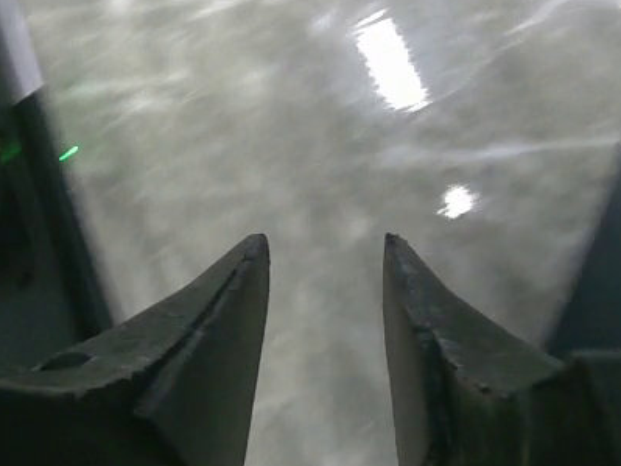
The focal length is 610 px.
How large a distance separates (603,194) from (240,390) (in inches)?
4.06

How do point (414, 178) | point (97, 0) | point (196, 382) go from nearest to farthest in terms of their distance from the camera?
point (196, 382) < point (414, 178) < point (97, 0)

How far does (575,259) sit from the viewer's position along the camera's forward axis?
15.9 centimetres

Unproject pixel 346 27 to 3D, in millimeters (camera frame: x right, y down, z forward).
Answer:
(11, -63, 182)

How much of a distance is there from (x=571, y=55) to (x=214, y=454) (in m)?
0.13

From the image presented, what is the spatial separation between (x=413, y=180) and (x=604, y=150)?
52 mm

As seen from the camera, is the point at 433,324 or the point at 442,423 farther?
the point at 433,324

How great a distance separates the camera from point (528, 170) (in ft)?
0.53

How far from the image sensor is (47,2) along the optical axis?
240 millimetres

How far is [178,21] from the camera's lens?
0.693 feet

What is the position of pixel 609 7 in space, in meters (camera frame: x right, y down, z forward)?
(0.077, -0.058, 0.148)

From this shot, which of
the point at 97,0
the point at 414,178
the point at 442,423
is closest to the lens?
the point at 442,423

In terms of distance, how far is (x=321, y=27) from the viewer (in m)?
0.19

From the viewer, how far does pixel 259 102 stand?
7.83 inches

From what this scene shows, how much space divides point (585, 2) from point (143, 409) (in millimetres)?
146

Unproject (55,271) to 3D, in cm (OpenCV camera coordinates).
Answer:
(-9.5, 1.4, 23.5)

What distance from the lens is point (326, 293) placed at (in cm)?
19.4

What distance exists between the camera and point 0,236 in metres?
0.24

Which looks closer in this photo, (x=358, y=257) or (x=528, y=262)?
(x=528, y=262)

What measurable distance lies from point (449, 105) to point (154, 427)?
0.424ft

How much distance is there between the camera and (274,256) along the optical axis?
201 mm

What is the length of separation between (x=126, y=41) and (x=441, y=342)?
18.3 centimetres

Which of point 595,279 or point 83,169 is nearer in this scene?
point 595,279
